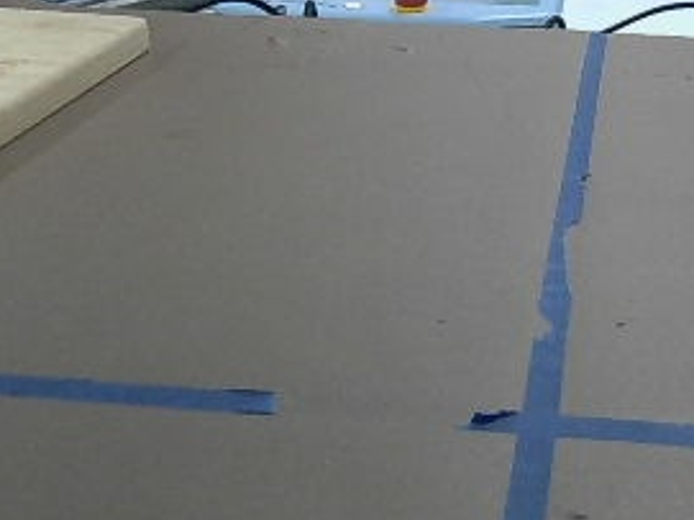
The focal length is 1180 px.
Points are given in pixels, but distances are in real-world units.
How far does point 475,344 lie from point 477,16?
2.198ft

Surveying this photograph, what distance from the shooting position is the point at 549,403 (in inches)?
12.65

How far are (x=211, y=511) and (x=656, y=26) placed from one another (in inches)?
34.88

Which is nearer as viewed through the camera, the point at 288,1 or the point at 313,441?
the point at 313,441

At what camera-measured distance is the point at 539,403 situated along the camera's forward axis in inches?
12.66

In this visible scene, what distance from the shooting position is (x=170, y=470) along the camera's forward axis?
302 mm

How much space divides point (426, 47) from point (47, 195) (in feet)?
0.83

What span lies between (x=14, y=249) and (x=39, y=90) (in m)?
0.13

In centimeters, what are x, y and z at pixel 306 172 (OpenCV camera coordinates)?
(-1.6, -3.5, 47.9)

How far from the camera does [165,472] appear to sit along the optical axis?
0.989 feet

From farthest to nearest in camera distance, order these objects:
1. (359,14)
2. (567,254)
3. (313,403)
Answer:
(359,14) > (567,254) > (313,403)

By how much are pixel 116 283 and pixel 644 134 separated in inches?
9.49

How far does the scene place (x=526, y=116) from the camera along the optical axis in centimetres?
53.4

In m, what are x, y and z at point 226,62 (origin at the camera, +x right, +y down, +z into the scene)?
(-0.061, -0.101, 0.620)

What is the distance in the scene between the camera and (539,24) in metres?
0.98

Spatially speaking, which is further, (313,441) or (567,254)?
(567,254)

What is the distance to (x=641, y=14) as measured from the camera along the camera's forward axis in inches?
42.43

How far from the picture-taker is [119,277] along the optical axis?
40.1 cm

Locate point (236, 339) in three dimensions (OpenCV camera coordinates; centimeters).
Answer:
(-3.2, 2.4, 36.1)

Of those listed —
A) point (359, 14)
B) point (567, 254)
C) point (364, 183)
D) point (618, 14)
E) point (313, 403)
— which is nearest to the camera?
point (313, 403)

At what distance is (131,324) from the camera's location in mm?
372

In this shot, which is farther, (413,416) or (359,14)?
(359,14)

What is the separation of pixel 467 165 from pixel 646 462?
0.691 feet
